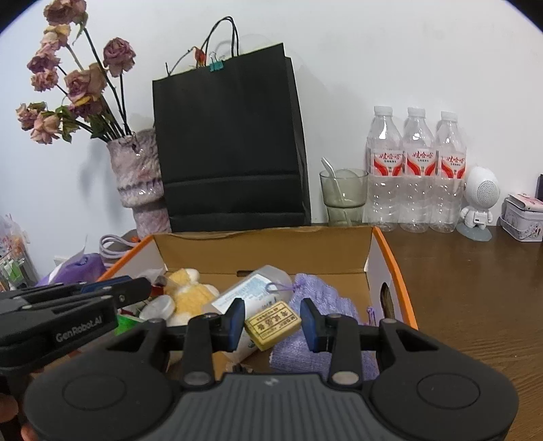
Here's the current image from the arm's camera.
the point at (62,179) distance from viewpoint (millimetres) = 645
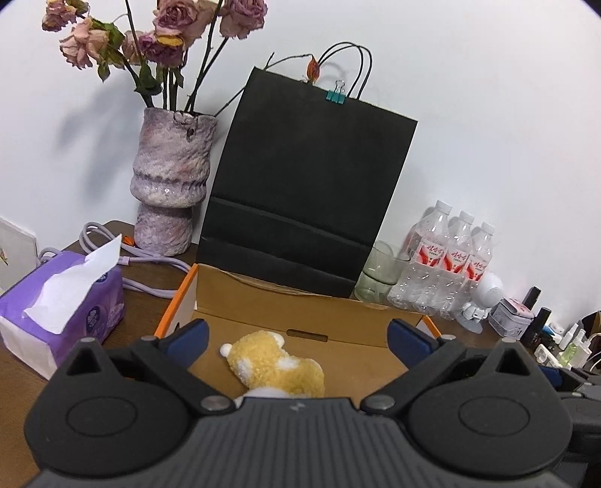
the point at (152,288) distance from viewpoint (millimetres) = 338
